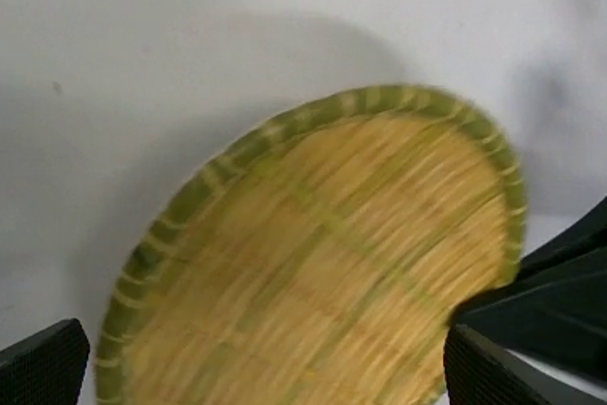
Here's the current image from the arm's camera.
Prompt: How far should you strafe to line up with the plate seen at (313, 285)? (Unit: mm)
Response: Estimate: 15 mm right.

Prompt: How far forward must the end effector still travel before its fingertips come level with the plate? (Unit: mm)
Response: Something like 58 mm.

